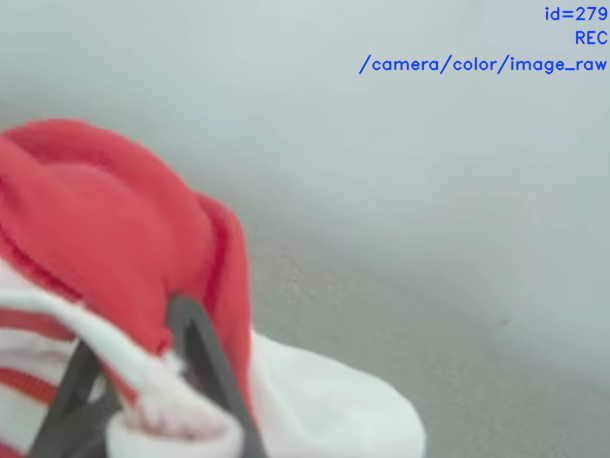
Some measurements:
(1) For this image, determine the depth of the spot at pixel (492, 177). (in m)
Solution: Approximately 0.556 meters.
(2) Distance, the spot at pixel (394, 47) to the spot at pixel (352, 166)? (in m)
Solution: Approximately 0.102 meters.
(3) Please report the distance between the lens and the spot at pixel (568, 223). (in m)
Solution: Approximately 0.587 meters.
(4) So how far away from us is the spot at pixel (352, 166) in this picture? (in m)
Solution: Approximately 0.552 meters.
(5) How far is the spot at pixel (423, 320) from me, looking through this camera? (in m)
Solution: Approximately 0.475 meters.
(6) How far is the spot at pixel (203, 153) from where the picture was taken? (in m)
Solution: Approximately 0.543 meters.
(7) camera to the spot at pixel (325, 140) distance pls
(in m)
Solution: Approximately 0.535 meters.
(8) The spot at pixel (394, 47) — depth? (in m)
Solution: Approximately 0.485 meters.
